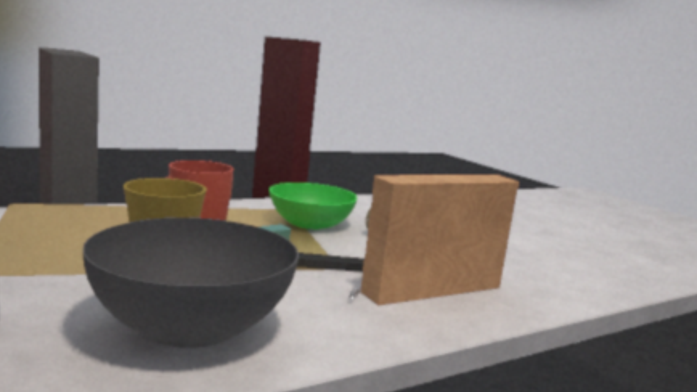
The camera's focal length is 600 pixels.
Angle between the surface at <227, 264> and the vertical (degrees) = 34 degrees
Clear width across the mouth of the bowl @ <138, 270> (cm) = 18.0 cm
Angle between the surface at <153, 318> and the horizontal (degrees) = 63 degrees
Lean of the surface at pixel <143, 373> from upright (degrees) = 90 degrees
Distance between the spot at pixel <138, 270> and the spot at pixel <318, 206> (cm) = 31.6 cm
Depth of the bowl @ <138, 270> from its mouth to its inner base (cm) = 7.1 cm
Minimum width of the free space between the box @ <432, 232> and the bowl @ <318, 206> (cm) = 19.2 cm
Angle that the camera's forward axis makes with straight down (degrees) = 77 degrees
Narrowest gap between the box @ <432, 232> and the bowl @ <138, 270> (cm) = 10.6 cm
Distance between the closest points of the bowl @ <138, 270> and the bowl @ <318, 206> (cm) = 23.2 cm
